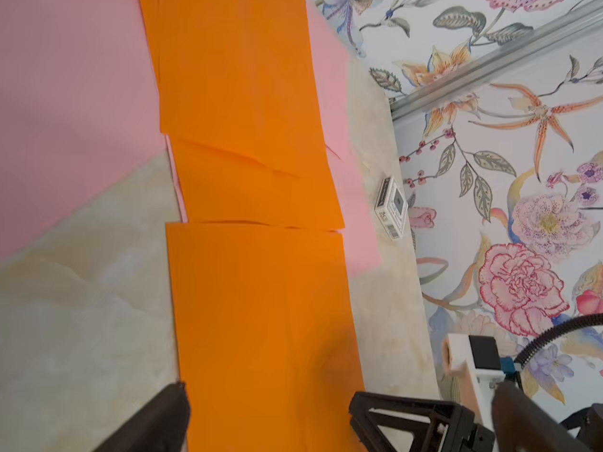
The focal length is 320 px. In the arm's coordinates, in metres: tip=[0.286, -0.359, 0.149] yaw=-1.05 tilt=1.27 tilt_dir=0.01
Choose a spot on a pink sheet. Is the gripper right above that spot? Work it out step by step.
Pink sheet: at (22, 93)
Spot straight below the gripper: (108, 409)
Gap right in the image ≈ -0.085 m
Gap up in the image ≈ 0.131 m
Image right, in the arm's axes = (cos(yaw), sin(yaw)) = (cos(-1.05), sin(-1.05)) = (0.498, -0.867)
Image up, in the arm's axes = (-sin(yaw), cos(yaw)) = (0.867, 0.498)
Move = gap right × image right + gap up × image up = -0.085 × (0.498, -0.867) + 0.131 × (0.867, 0.498) = (0.071, 0.139) m
Target = tip + move = (0.286, -0.359) + (0.071, 0.139) = (0.357, -0.220) m
Length of the move = √(0.071² + 0.139²) = 0.156 m
Lined up (within 0.02 m)? 0.156 ≥ 0.02, so no
